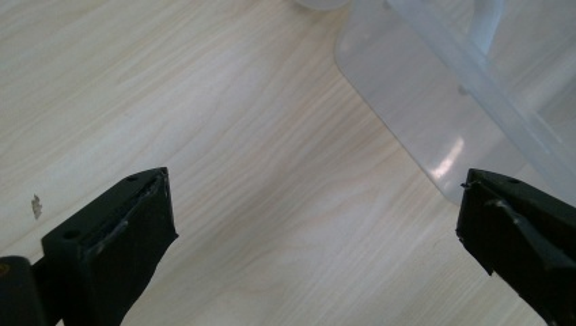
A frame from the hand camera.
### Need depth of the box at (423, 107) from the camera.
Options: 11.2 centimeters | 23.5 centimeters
23.5 centimeters

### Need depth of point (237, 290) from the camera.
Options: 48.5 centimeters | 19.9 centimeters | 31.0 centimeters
19.9 centimeters

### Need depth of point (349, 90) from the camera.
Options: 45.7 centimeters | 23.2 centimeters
23.2 centimeters

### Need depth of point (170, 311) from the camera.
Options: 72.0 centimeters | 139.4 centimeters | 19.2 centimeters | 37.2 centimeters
19.2 centimeters

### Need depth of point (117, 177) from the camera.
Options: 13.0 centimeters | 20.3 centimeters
20.3 centimeters

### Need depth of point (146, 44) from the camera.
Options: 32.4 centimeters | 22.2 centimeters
22.2 centimeters

